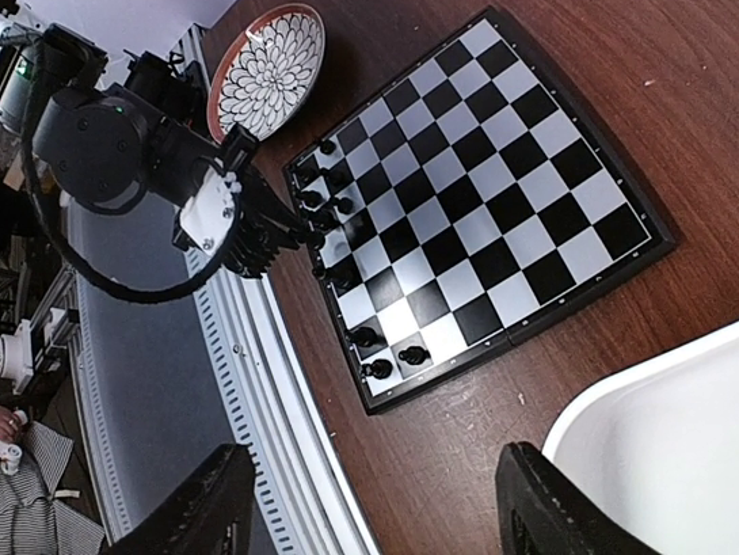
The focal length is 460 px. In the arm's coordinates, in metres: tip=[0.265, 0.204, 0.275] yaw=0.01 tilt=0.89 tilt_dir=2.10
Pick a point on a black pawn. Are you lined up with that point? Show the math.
Black pawn: at (412, 354)
Spot straight below the gripper: (563, 394)
Gap right in the picture ~ -0.113 m
Gap up in the picture ~ 0.039 m
Picture right, in the arm's axes = (cos(yaw), sin(yaw)) = (cos(0.01), sin(0.01)) = (1.000, 0.010)
Picture up, in the arm's axes = (-sin(yaw), cos(yaw)) = (-0.010, 1.000)
Move = gap right * picture right + gap up * picture up = -0.113 * (1.000, 0.010) + 0.039 * (-0.010, 1.000) = (-0.113, 0.038) m
Goal = tip + move = (0.265, 0.204) + (-0.113, 0.038) = (0.152, 0.242) m
Distance to move = sqrt((-0.113)**2 + 0.038**2) = 0.119 m
Lined up (within 0.02 m)? 0.119 >= 0.02, so no
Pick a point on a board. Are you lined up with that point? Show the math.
Board: at (498, 215)
Spot straight below the gripper: (563, 394)
Gap right in the picture ~ -0.034 m
Gap up in the picture ~ 0.141 m
Picture right, in the arm's axes = (cos(yaw), sin(yaw)) = (cos(0.01), sin(0.01)) = (1.000, 0.010)
Picture up, in the arm's axes = (-sin(yaw), cos(yaw)) = (-0.010, 1.000)
Move = gap right * picture right + gap up * picture up = -0.034 * (1.000, 0.010) + 0.141 * (-0.010, 1.000) = (-0.035, 0.141) m
Goal = tip + move = (0.265, 0.204) + (-0.035, 0.141) = (0.230, 0.345) m
Distance to move = sqrt((-0.035)**2 + 0.141**2) = 0.145 m
Lined up (within 0.02 m)? 0.145 >= 0.02, so no
